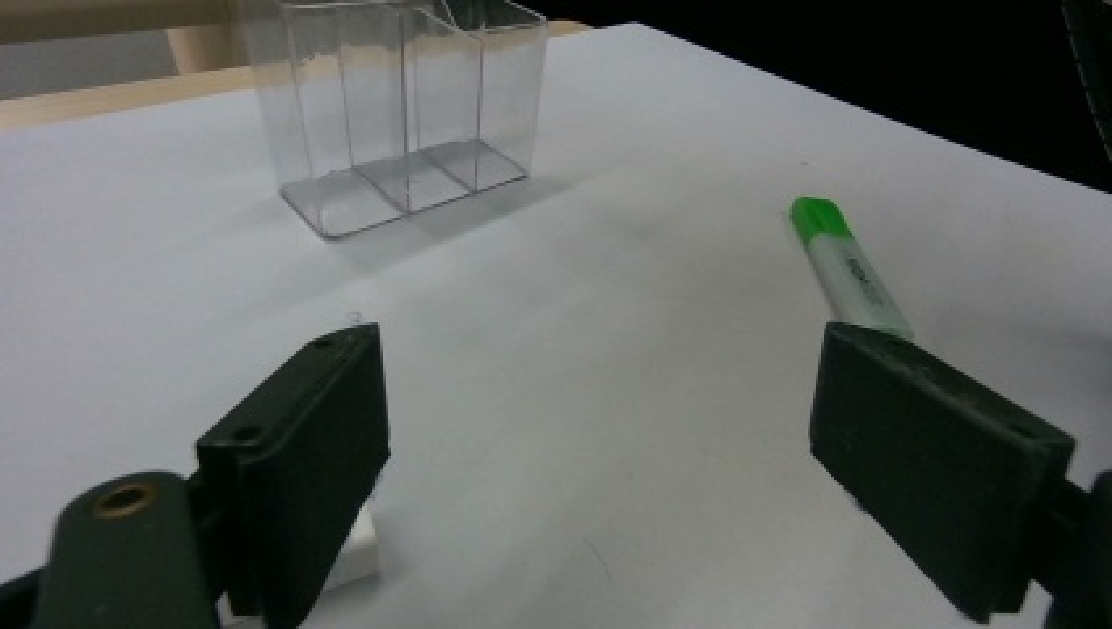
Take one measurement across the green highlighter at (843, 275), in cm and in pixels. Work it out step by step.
Physical size: about 2.6 cm
Endpoints: (822, 288), (867, 261)
Apparent size = sqrt((867 - 822)^2 + (288 - 261)^2) = 52 px
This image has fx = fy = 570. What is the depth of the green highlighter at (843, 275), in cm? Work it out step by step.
Distance from the camera = focal length * physical size / apparent size = 570 * 2.6 / 52 = 28.5 cm
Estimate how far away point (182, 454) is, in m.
0.17
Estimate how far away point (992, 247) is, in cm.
34.2
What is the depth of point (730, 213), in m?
0.33
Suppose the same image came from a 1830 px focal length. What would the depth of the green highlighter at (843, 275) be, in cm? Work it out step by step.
Distance from the camera = focal length * physical size / apparent size = 1830 * 2.6 / 52 = 91.5 cm
